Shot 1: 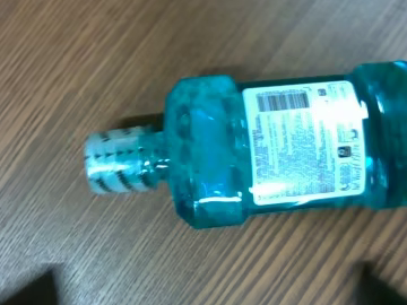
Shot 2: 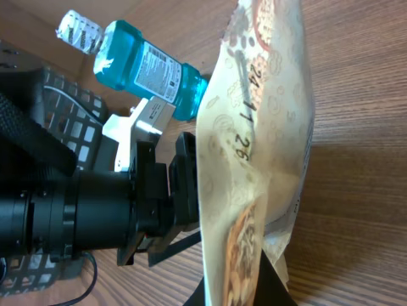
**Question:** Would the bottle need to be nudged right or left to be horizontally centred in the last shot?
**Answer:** right

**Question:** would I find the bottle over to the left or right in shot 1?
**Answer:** right

